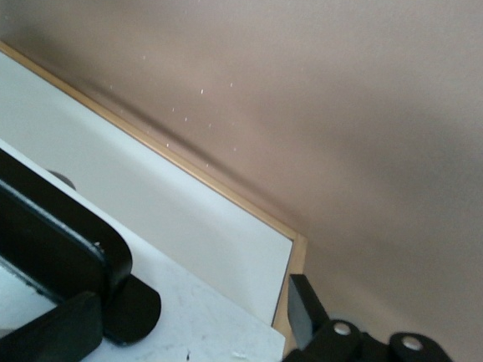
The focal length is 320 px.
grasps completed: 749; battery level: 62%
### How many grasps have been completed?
749 grasps have been completed.

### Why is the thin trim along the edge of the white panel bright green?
The trim isn't green; it is a light tan, wood-like colour.

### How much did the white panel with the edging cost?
The photo can't show what the panel cost, so I can't tell.

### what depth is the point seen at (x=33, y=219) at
approximately 136 millimetres

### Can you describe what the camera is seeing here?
The view is tilted, with a plain brownish-grey surface filling the upper right and a few small pale specks on it. A white panel with a thin edging runs diagonally across the left side. Dark parts, likely belonging to the gripper, show at the lower left and lower right.

